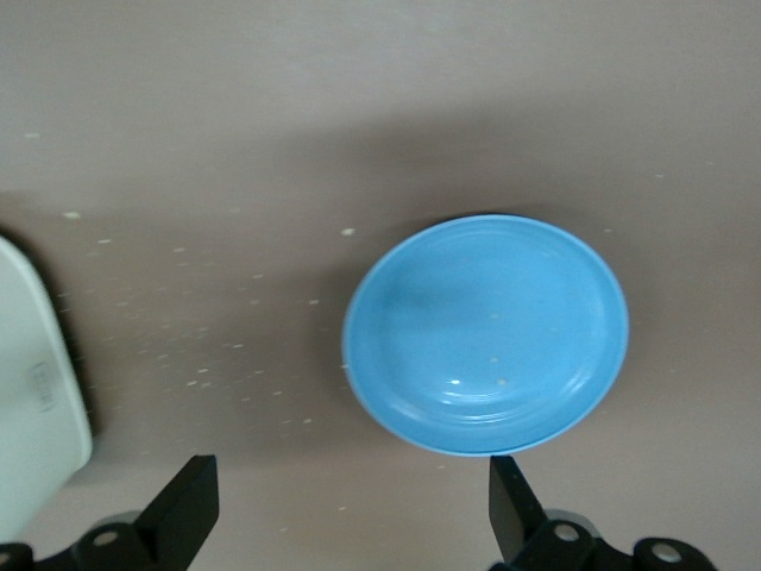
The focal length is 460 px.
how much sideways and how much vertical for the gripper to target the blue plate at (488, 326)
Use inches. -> Right 3.5 inches / up 0.7 inches
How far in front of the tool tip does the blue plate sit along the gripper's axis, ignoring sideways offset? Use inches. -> 7.3 inches
